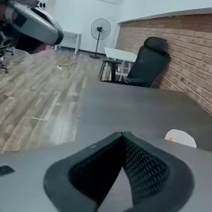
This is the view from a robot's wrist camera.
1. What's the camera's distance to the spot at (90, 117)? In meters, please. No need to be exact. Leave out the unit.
0.52
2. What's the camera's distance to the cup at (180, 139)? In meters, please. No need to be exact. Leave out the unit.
0.38
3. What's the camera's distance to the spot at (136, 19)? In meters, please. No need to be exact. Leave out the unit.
1.88
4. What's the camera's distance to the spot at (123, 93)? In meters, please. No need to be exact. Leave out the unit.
0.74
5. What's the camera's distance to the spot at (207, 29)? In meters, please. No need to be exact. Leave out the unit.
0.61
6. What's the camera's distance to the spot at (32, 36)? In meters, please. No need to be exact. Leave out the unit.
0.16
